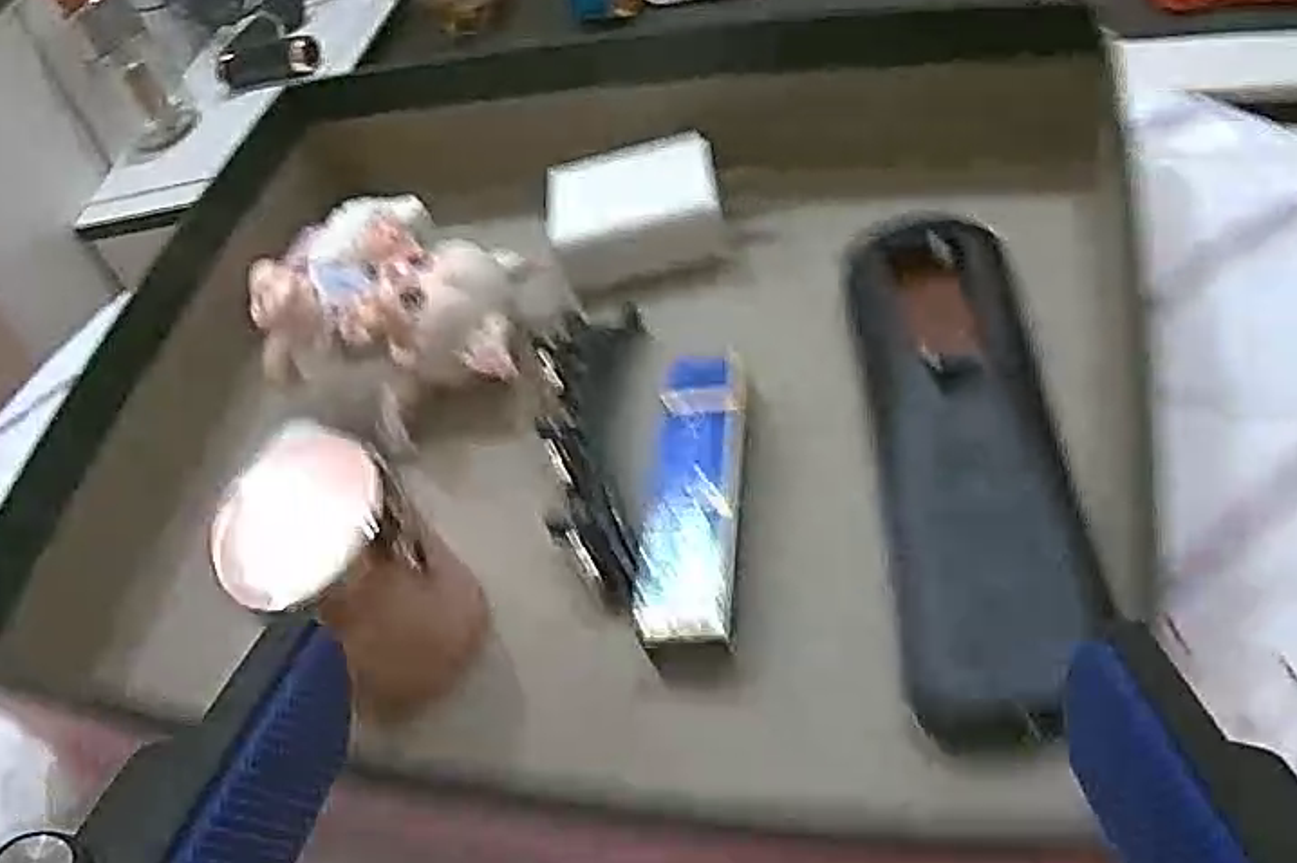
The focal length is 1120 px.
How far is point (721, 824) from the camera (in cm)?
16.3
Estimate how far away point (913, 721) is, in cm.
22.0
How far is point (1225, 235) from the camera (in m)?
0.290
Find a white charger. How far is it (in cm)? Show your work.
Location: (627, 213)
Edge pixels: (547, 237), (717, 193)
Apparent size = √((717 − 547)² + (237 − 193)²) = 176 px
Real size ≈ 5.1 cm
Distance from the camera = focal length × real size / apparent size = 1120 × 5.1 / 176 = 32.5 cm
